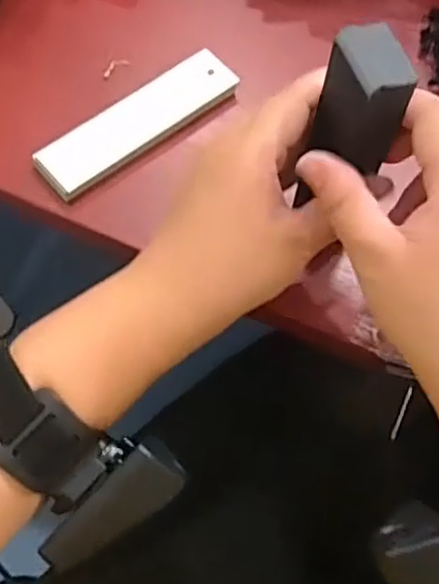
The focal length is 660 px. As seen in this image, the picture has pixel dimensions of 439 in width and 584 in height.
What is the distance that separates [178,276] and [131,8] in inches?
9.25

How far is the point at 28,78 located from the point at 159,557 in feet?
1.11

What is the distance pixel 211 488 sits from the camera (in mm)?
494

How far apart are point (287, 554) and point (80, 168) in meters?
0.32

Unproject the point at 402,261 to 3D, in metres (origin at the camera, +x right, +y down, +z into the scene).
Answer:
(0.069, -0.011, 0.250)

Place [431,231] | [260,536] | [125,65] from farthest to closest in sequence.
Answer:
[260,536] > [125,65] > [431,231]

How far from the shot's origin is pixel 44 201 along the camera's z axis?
14.51 inches

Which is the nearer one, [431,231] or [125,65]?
[431,231]

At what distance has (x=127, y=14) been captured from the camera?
1.434 feet

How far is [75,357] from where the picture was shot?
28.8 cm

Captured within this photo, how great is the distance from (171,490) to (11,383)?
0.09 metres

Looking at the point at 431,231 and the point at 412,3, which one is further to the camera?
the point at 412,3

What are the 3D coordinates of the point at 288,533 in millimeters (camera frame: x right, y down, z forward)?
(53, 184, 503)

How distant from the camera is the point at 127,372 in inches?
11.57

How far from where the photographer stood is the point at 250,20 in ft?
1.45

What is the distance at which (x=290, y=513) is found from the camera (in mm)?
507

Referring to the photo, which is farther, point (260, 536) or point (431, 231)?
point (260, 536)

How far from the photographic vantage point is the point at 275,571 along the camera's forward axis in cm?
49.5

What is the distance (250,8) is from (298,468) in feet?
1.10

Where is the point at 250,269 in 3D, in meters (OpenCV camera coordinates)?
(0.014, -0.010, 0.295)

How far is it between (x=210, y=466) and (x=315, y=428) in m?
0.09

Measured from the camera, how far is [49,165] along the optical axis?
0.37 metres

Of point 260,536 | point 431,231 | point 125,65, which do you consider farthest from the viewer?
point 260,536
